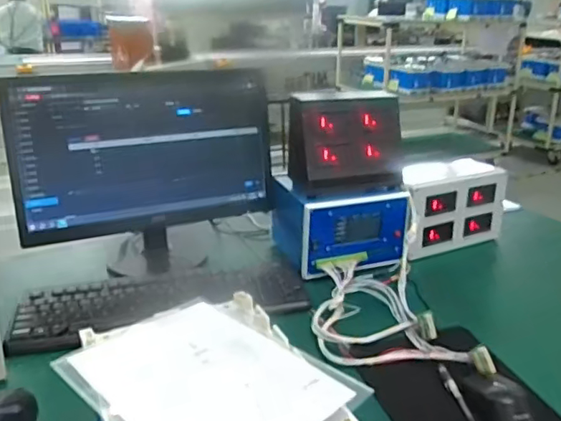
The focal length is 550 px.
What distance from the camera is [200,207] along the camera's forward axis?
1007 millimetres

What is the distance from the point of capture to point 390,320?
861 millimetres

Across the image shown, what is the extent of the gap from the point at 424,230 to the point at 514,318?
39.0cm

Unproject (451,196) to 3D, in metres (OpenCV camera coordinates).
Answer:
(0.328, -0.028, 1.037)

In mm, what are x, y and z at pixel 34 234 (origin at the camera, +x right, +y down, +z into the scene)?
(-391, 38, 893)

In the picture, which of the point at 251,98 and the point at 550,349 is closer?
the point at 251,98

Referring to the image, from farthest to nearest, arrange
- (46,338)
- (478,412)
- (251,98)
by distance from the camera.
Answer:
(251,98), (46,338), (478,412)

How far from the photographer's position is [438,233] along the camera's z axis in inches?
41.15

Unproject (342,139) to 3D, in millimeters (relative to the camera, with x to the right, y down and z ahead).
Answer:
(107, -122, 930)

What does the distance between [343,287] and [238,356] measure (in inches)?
17.45

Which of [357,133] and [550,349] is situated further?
[550,349]

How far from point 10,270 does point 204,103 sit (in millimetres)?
456

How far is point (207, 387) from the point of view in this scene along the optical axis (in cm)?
47.4

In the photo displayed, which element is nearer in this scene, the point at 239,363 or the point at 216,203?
the point at 239,363

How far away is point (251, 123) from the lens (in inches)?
39.51

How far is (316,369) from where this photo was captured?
1.606ft

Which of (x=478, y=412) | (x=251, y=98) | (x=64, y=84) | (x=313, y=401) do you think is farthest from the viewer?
(x=251, y=98)

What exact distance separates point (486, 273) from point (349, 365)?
56.0 cm

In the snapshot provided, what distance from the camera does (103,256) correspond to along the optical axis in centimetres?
103.2

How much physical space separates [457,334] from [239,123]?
1.693ft

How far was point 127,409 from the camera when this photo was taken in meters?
0.448

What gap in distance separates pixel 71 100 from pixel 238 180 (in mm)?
313

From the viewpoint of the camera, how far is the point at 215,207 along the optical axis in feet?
3.330
